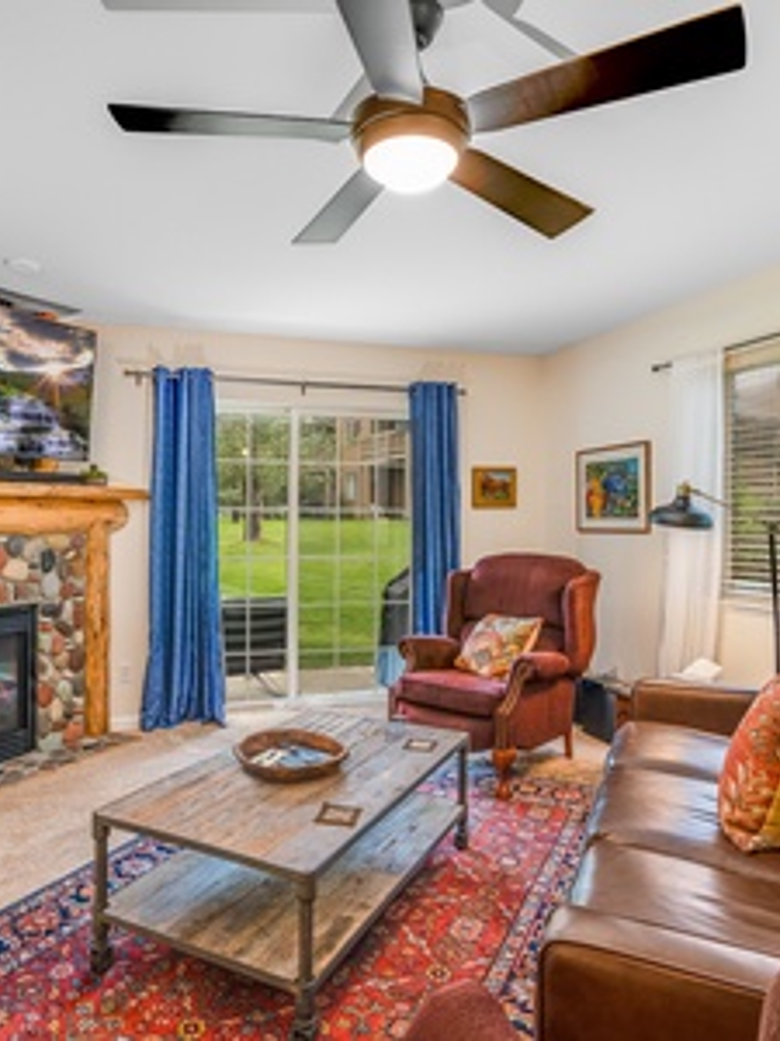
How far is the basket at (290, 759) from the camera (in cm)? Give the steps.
Edge pixels: (234, 754), (347, 754)
Actual size ≈ 37.6 cm
Apparent size = 347 - 234 = 113 px
Focal length ≈ 680 px
Distance = focal length × actual size / apparent size = 680 × 37.6 / 113 = 226.3 cm
